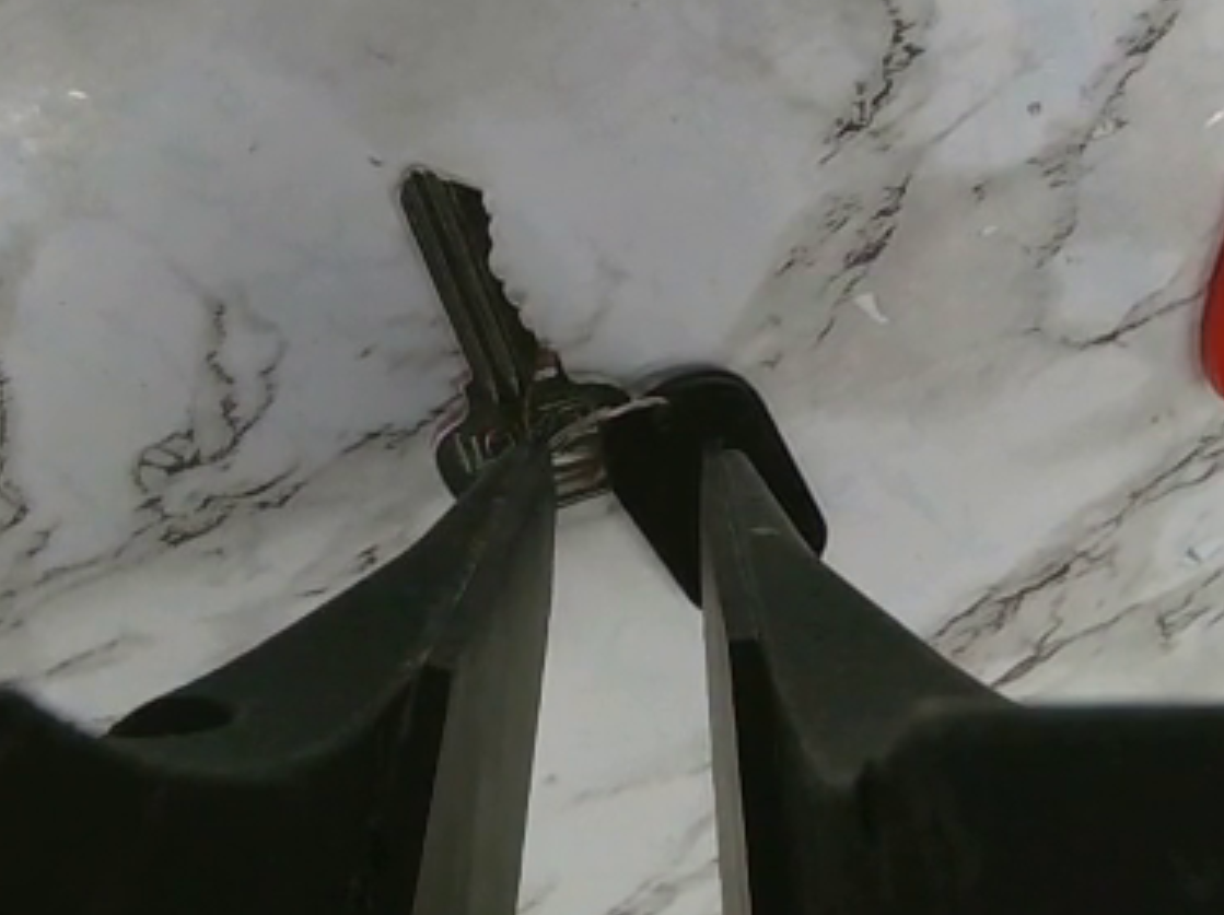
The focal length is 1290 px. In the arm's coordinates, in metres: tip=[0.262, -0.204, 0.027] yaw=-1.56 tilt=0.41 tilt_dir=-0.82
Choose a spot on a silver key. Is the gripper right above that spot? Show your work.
Silver key: pixel (523, 398)
Going straight down, the gripper lands at: (605, 429)
Gap right in the picture ≈ -0.009 m
Gap up in the picture ≈ 0.006 m
Picture right, in the arm's axes = (cos(yaw), sin(yaw)) = (cos(-1.56), sin(-1.56)) = (0.011, -1.000)
Picture up, in the arm's axes = (-sin(yaw), cos(yaw)) = (1.000, 0.011)
Move = gap right * picture right + gap up * picture up = -0.009 * (0.011, -1.000) + 0.006 * (1.000, 0.011) = (0.006, 0.009) m
Target = tip + move = (0.262, -0.204) + (0.006, 0.009) = (0.268, -0.195) m
Distance to move = sqrt(0.006^2 + 0.009^2) = 0.011 m
Lined up (within 0.02 m)? 0.011 < 0.02, so yes
